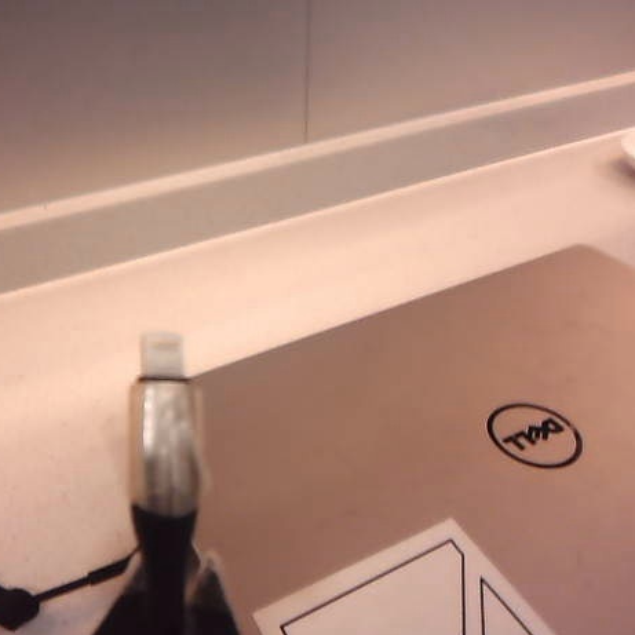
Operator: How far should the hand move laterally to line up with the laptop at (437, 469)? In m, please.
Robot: Right by 0.097 meters.
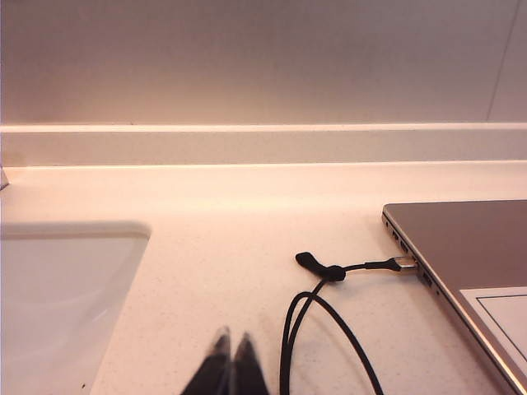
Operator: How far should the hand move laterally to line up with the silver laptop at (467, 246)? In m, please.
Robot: Right by 0.168 meters.
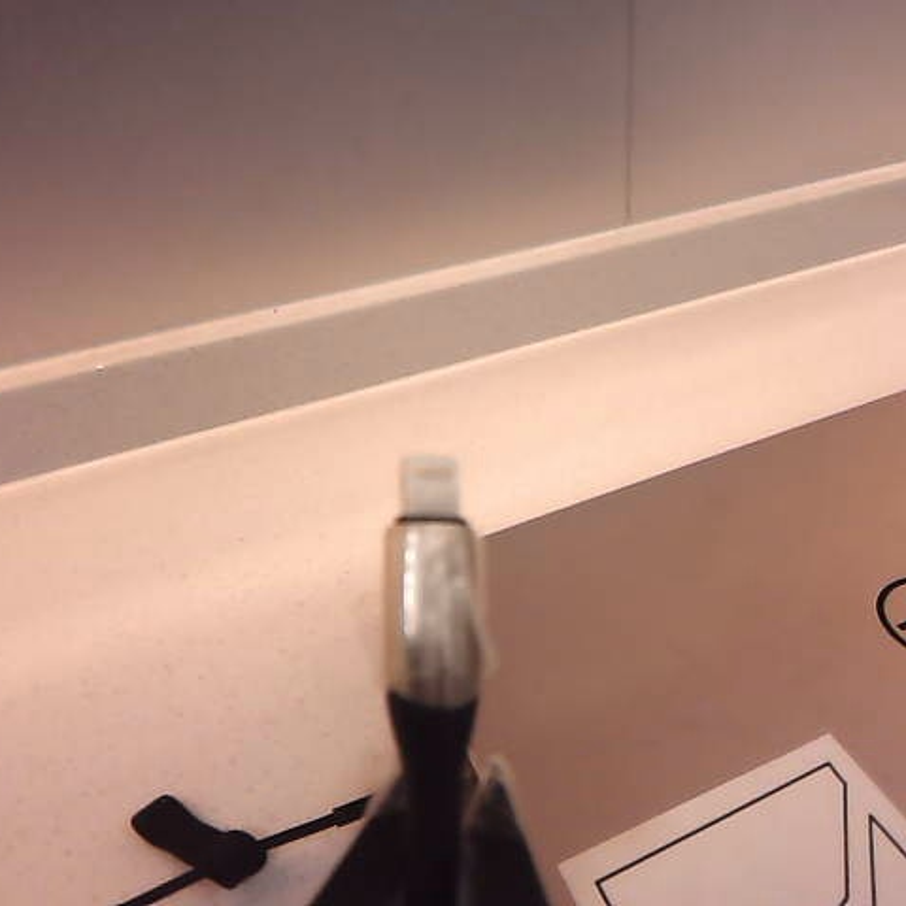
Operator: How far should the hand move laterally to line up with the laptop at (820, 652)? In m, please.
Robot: Right by 0.102 meters.
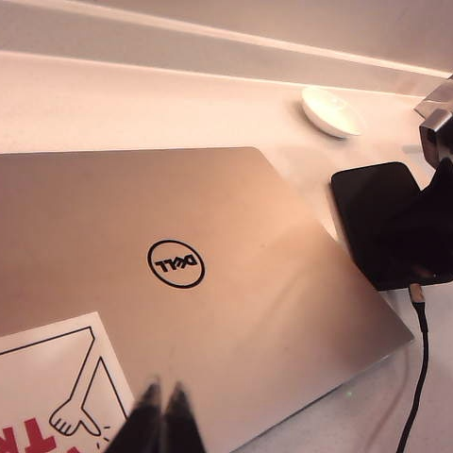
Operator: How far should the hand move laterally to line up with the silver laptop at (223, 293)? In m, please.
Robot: Right by 0.018 meters.
